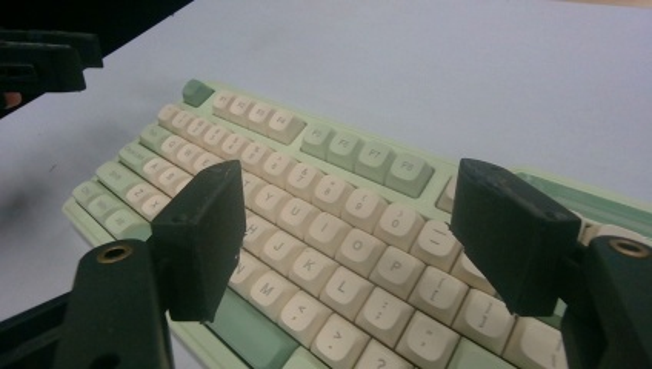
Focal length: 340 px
1. What depth does the camera see the spot at column 100, row 255 at?
7 centimetres
2. Of the two, the spot at column 291, row 49 and the spot at column 609, row 314, which one is farther back?
the spot at column 291, row 49
3. Quick check: how far is the spot at column 100, row 255 from the spot at column 209, row 42?
37 centimetres
4. Measured from the camera, is the spot at column 277, row 343 farther than the spot at column 357, row 77?
no
5. depth of the spot at column 597, row 45
24 centimetres
6. Distance of the spot at column 209, row 42 from the lens?
38 centimetres
